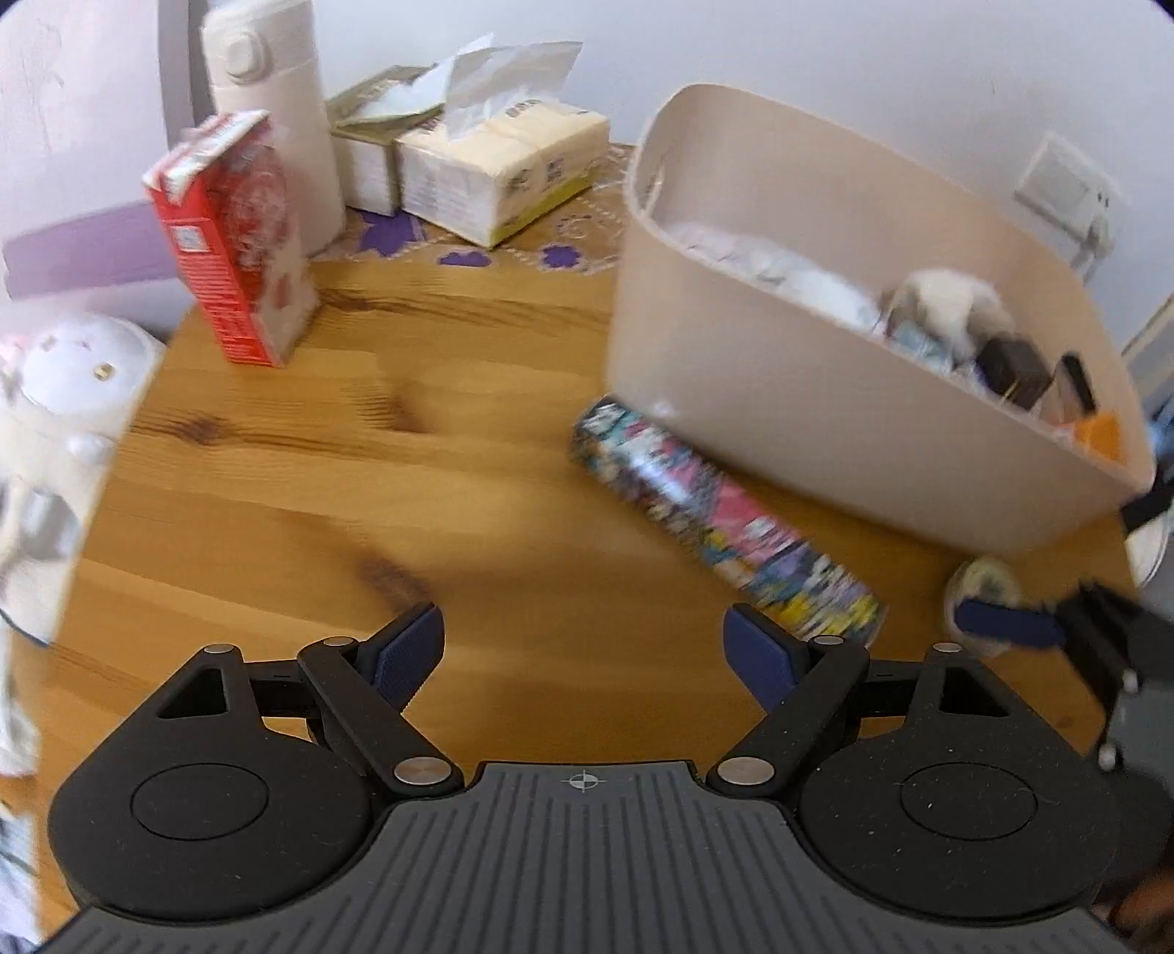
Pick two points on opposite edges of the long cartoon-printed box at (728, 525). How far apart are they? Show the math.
True size: about 3.6 cm
Edges: (702, 560), (752, 497)
Size in the image = sqrt((752 - 702)^2 + (560 - 497)^2) = 80 px
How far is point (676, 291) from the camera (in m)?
0.179
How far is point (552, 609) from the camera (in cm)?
23.2
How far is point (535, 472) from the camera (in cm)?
25.8
